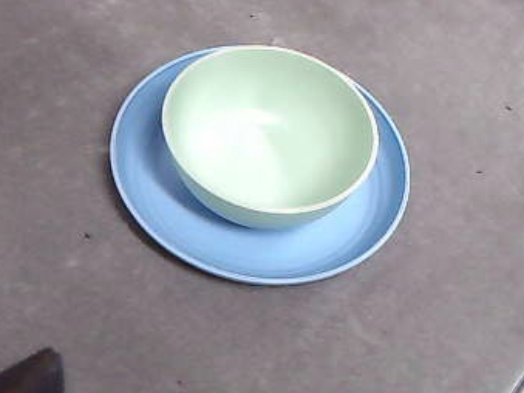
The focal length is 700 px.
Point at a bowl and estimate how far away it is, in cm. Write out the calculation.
Position in the image: (269, 129)
Edges: (180, 177), (356, 89)
Span in pixels = sqrt((356 - 180)^2 + (177 - 89)^2) = 197 px
Physical span ≈ 13.5 cm
Distance from the camera = focal length * physical span / span in pixels = 700 * 13.5 / 197 = 48.0 cm
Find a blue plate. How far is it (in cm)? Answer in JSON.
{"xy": [331, 245], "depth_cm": 45.8}
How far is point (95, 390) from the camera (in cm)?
38.2
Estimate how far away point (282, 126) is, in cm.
50.6
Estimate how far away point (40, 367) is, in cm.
11.5
